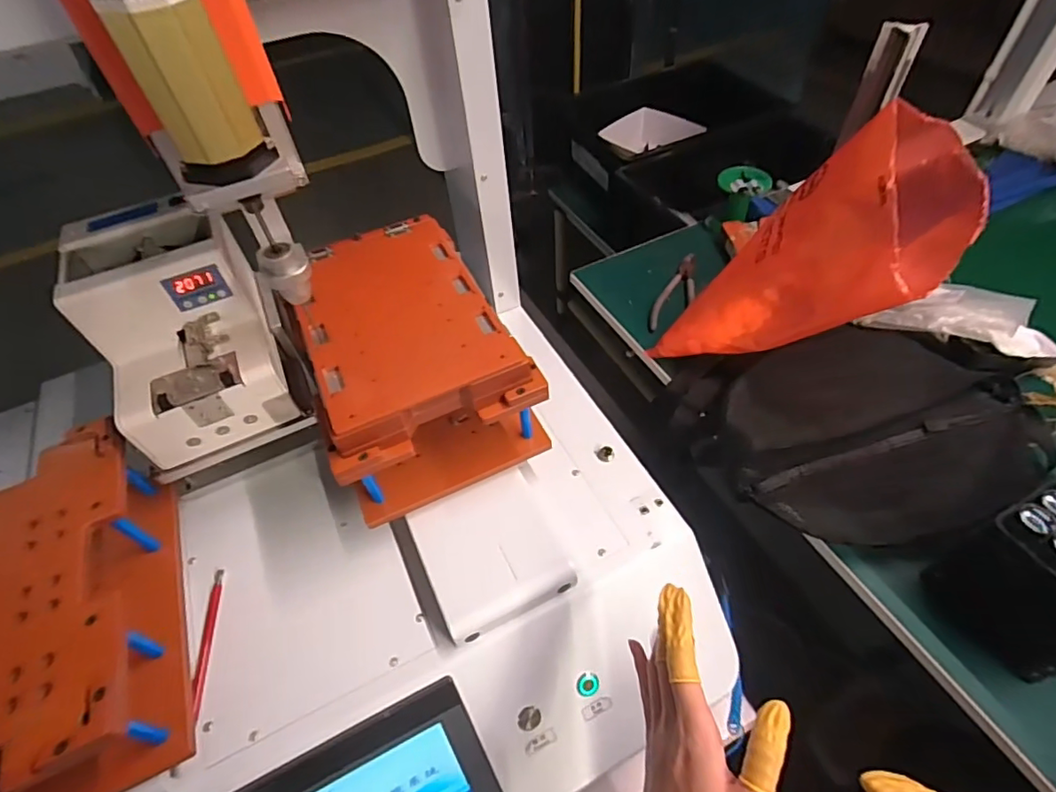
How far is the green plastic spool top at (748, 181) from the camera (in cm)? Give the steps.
Endpoints: (716, 178), (773, 181)
Physical size ~ 7.8 cm
Size in the image = sqrt((773 - 716)**2 + (181 - 178)**2) = 57 px
Focal length ~ 540 px
Depth = focal length * physical size / size in the image = 540 * 7.8 / 57 = 73.9 cm
